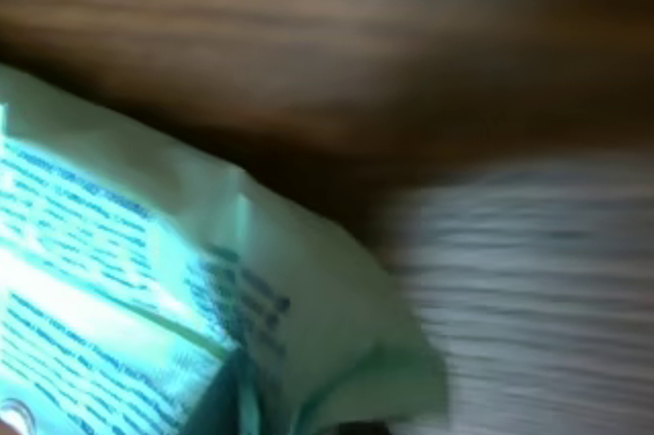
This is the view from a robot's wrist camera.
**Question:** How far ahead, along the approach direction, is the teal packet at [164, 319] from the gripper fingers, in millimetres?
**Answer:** 24 millimetres

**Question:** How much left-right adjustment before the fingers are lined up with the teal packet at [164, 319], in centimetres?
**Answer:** 2.2 centimetres to the left

